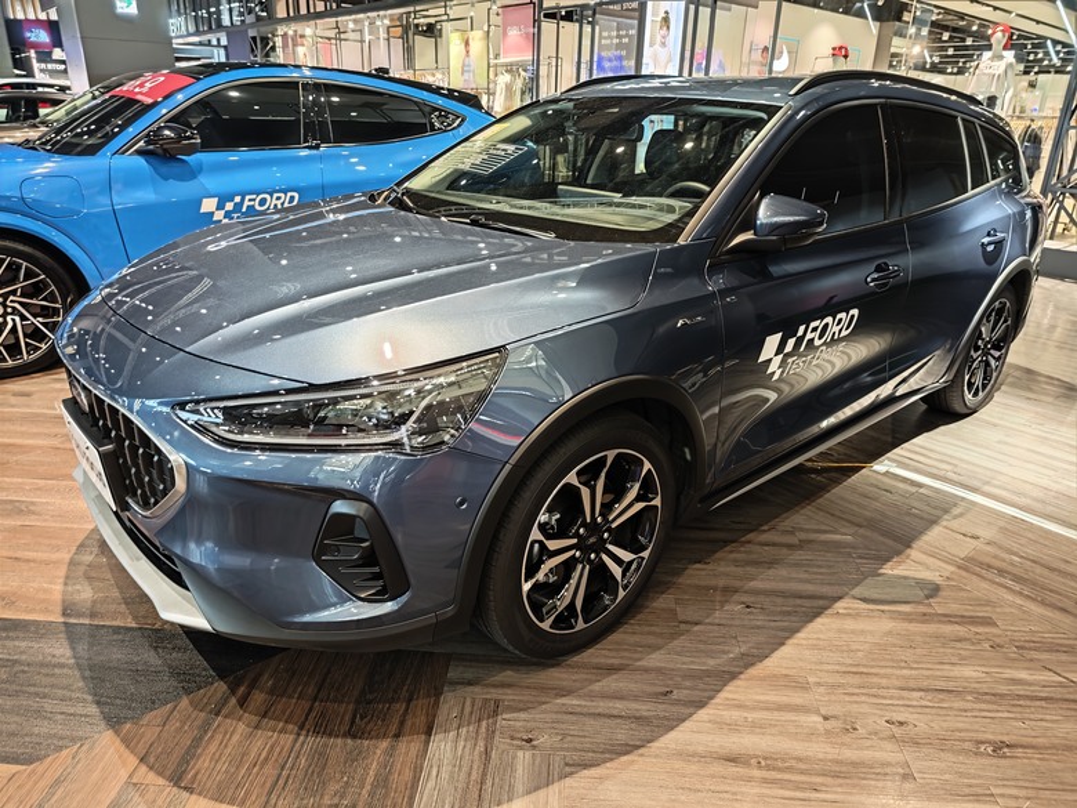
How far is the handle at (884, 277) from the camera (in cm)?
226.7
